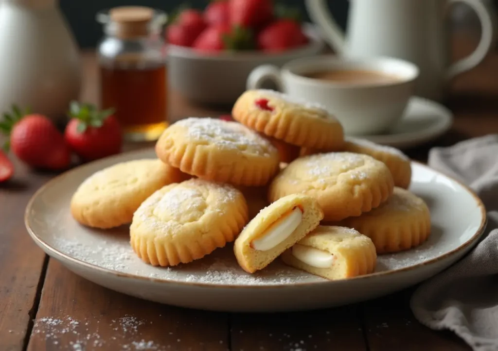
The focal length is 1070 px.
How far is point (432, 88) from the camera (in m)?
0.919
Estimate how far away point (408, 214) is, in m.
0.627
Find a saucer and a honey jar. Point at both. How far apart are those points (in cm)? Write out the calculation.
Saucer: pixel (416, 125), depth: about 84.5 cm
Honey jar: pixel (134, 70), depth: about 84.3 cm
Gap across the image: about 22.6 cm
Depth gap = 84.5 - 84.3 = 0.2 cm
Straight-line distance = sqrt(gap across the image^2 + depth gap^2) = sqrt(22.6^2 + 0.2^2) = 22.6 cm
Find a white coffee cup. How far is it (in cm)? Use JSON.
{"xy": [345, 94], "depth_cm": 80.0}
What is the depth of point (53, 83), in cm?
85.8
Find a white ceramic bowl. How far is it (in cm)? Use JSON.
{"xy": [226, 69], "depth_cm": 89.0}
